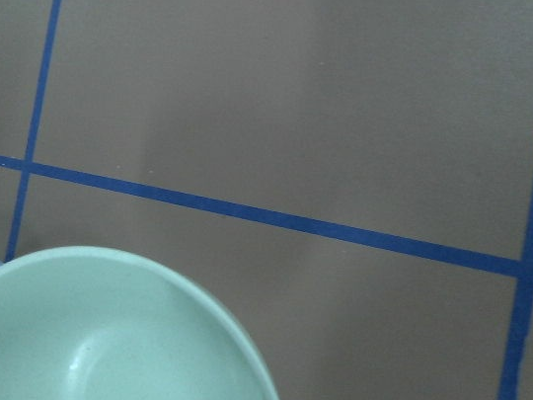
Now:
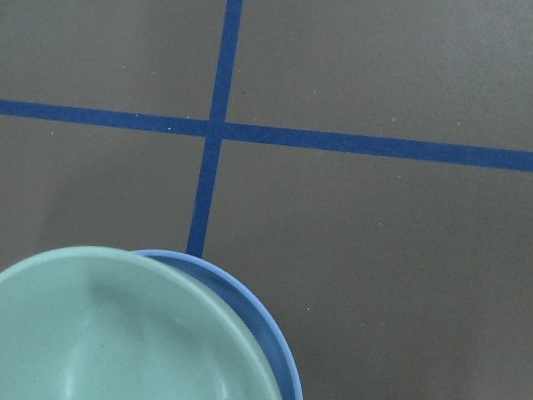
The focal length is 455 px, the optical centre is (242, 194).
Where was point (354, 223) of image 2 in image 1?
[93, 233]
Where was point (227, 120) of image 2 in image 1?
[34, 160]
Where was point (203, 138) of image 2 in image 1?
[20, 172]
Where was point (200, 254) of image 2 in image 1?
[14, 247]
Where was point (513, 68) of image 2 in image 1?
[186, 135]
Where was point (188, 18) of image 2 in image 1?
[17, 90]
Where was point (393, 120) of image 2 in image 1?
[119, 166]
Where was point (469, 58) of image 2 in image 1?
[163, 127]
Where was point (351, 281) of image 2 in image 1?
hidden
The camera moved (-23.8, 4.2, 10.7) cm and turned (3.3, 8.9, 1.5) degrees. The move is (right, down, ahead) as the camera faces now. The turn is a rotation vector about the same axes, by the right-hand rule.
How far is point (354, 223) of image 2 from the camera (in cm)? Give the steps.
Match in image 1: (93, 233)
Lens distortion: small
Without the rotation = (93, 233) rotated by (-3.3, -8.9, -1.5) degrees = (10, 268)
Parallax in x = 10 - 354 = -344 px
Pixels from centre = 10 - 242 = -232 px
Depth = (focal length × move right - pixels from centre × move ahead) / parallax = (455 × (-23.8) - (-232) × 10.7) / (-344) = (-10829 - (-2482.4)) / (-344) = -8346.6 / (-344) = 24.3 cm
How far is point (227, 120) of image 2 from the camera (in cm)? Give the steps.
Match in image 1: (34, 160)
Lens distortion: small
Without the rotation = (34, 160) rotated by (-3.3, -8.9, -1.5) degrees = (-59, 191)
Parallax in x = -59 - 227 = -286 px
Pixels from centre = -59 - 242 = -301 px
Depth = (focal length × move right - pixels from centre × move ahead) / parallax = (455 × (-23.8) - (-301) × 10.7) / (-286) = (-10829 - (-3220.7)) / (-286) = -7608.3 / (-286) = 26.6 cm
